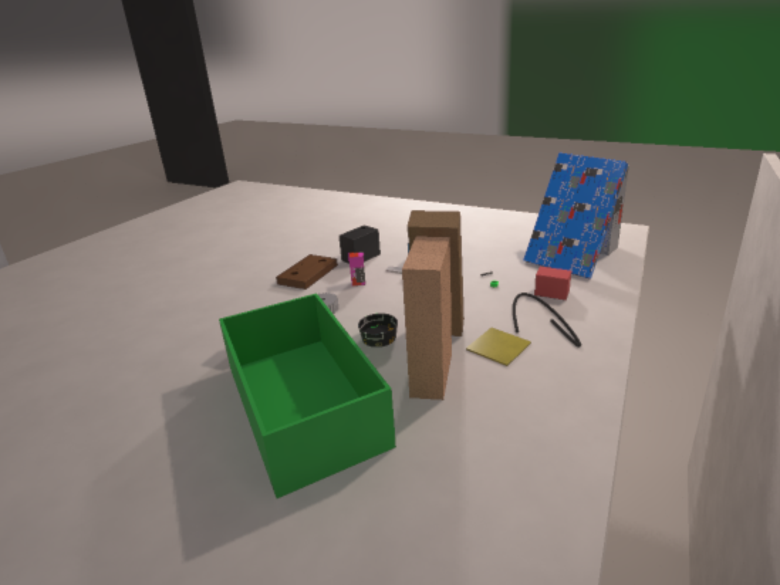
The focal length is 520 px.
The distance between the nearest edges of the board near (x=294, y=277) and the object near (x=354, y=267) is 0.058 meters.
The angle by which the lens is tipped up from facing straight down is 62 degrees.
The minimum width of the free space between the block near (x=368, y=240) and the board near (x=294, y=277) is 0.017 meters.
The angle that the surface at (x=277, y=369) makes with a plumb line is 90 degrees.
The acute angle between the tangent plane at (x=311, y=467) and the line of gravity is 0 degrees.
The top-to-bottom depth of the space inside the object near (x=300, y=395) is 0.073 meters.
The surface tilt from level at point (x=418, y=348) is 90 degrees.
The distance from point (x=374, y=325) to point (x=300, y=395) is 0.164 meters.
